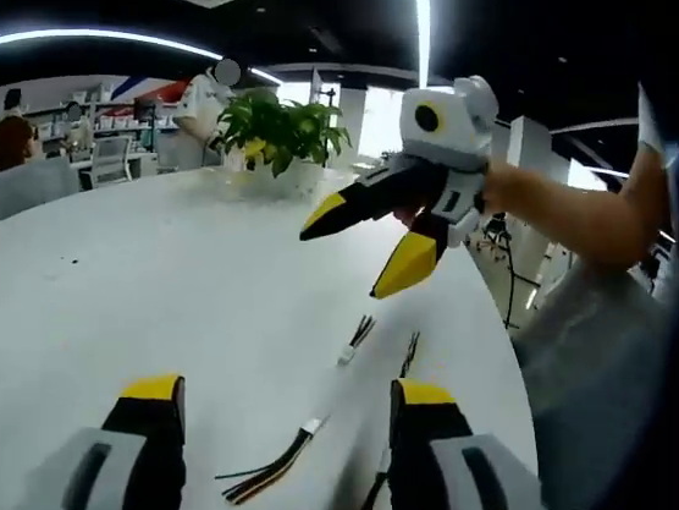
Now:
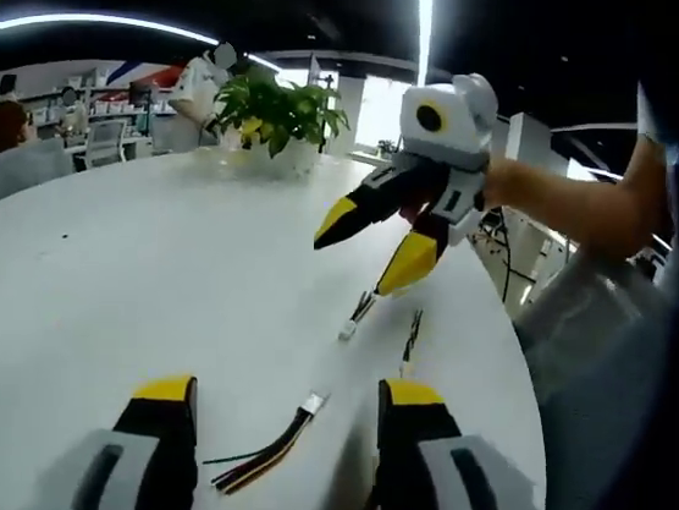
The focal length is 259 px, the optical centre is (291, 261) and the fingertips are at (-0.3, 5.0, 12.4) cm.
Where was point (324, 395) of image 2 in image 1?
[324, 417]
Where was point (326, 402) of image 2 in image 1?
[326, 423]
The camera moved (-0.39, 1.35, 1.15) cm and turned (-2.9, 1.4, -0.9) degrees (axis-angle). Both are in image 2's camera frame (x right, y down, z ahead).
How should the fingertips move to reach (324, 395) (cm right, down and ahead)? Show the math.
In image 1: (324, 417)
Lens distortion: too large to triangulate
Depth by eye ≈ 14.6 cm
Right of the camera ≈ 2.1 cm
Down from the camera ≈ 8.4 cm
Offset = (right, down, depth) - fingertips = (2.1, 8.4, 14.6) - (-0.3, 5.0, 12.4) = (2.4, 3.4, 2.2) cm
Would the fingertips close on that exact spot? no
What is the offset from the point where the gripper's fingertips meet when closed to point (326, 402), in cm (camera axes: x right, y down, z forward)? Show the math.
In image 1: (326, 423)
Lens distortion: too large to triangulate
Depth by eye ≈ 14.2 cm
Right of the camera ≈ 2.2 cm
Down from the camera ≈ 8.7 cm
Offset = (right, down, depth) - fingertips = (2.2, 8.7, 14.2) - (-0.3, 5.0, 12.4) = (2.5, 3.7, 1.8) cm
Would the fingertips close on that exact spot? no
